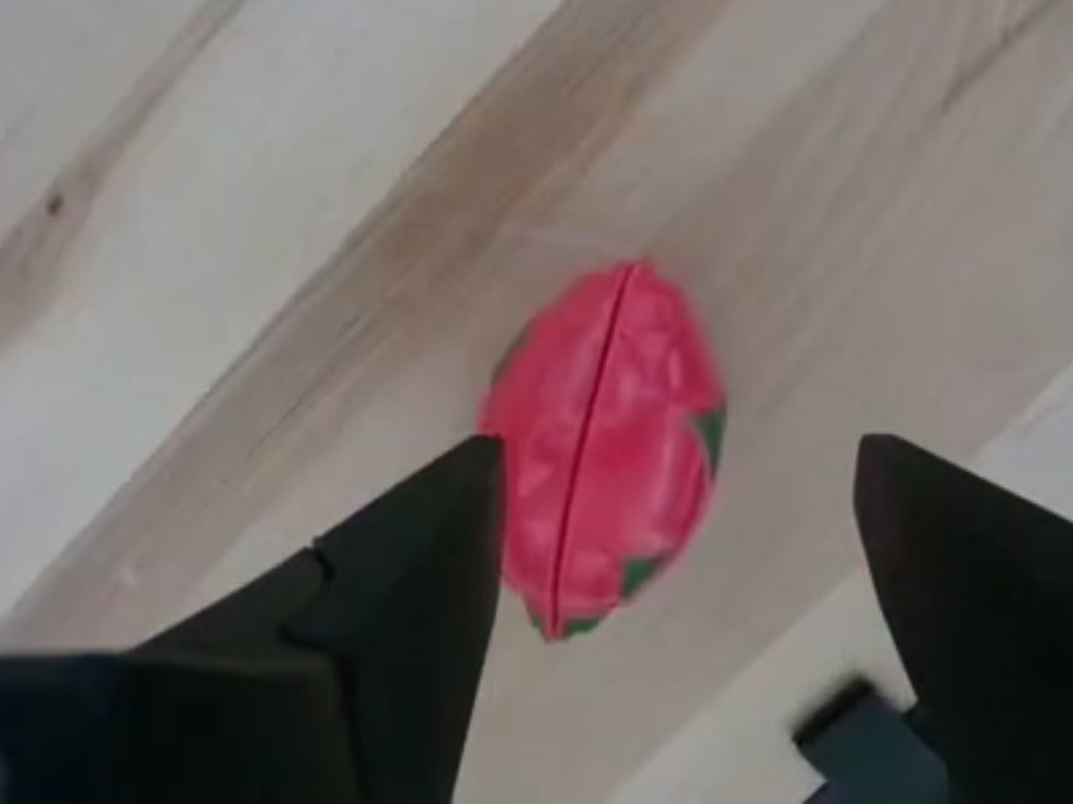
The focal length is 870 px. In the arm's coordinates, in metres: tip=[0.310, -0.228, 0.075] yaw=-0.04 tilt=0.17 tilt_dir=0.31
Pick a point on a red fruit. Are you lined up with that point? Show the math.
Red fruit: at (599, 414)
Where the gripper would land: (632, 374)
Error right in the image: about -0.007 m
Error up in the image: about -0.006 m
Image right, in the arm's axes = (cos(yaw), sin(yaw)) = (cos(-0.04), sin(-0.04)) = (0.999, -0.040)
Image up, in the arm's axes = (-sin(yaw), cos(yaw)) = (0.040, 0.999)
Move = error right * image right + error up * image up = -0.007 * (0.999, -0.040) + (-0.006) * (0.040, 0.999) = (-0.007, -0.006) m
Target = tip + move = (0.310, -0.228) + (-0.007, -0.006) = (0.303, -0.234) m
Distance to move = sqrt((-0.007)^2 + (-0.006)^2) = 0.009 m
Lined up (within 0.02 m)? 0.009 < 0.02, so yes
